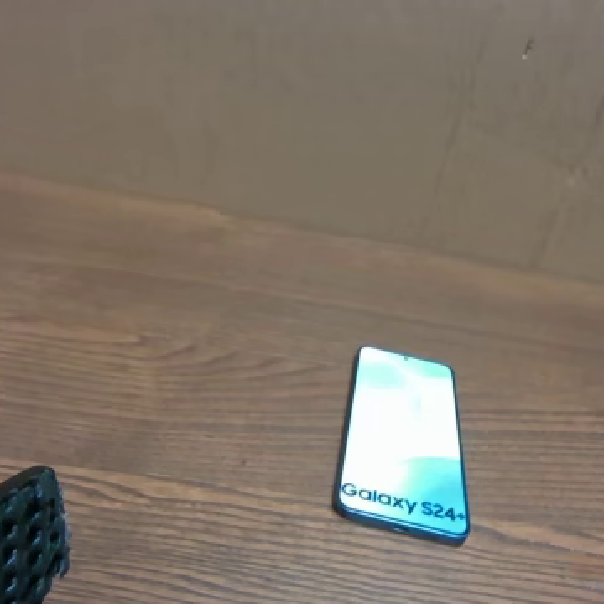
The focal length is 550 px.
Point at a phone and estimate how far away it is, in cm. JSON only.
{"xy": [400, 485], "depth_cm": 30.4}
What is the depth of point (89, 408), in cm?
32.2
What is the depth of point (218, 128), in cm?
54.2
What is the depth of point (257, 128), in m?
0.544
